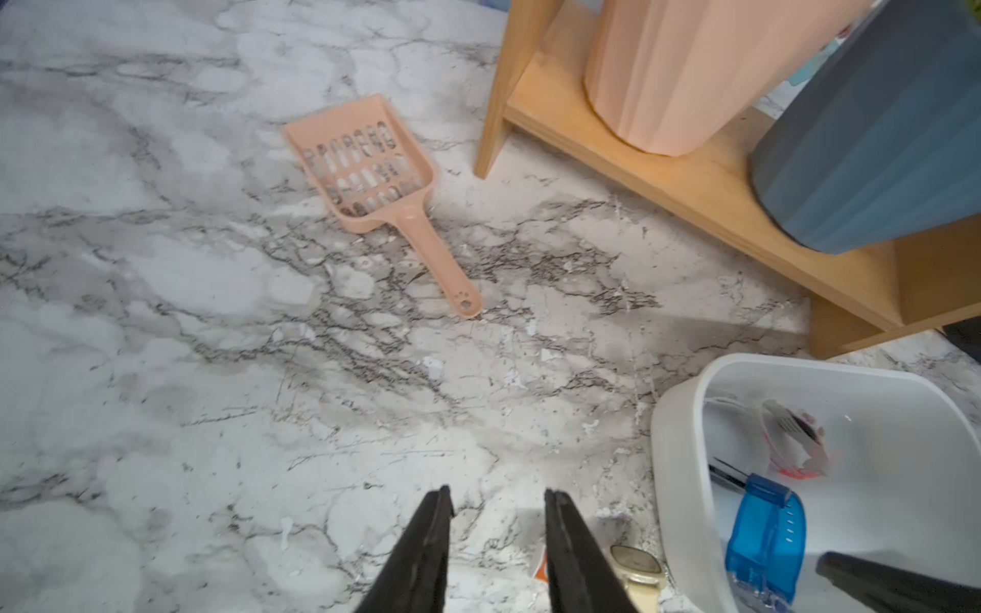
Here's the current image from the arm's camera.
Operator: Sideways adjustment for the beige watch (millimeters)? Tell me briefly.
Robot: Something like 84 millimeters to the right.
Operator: In the approach direction, what's the distance between the fingertips and the beige watch (millimeters)? Tell me briefly.
Robot: Around 53 millimeters forward.
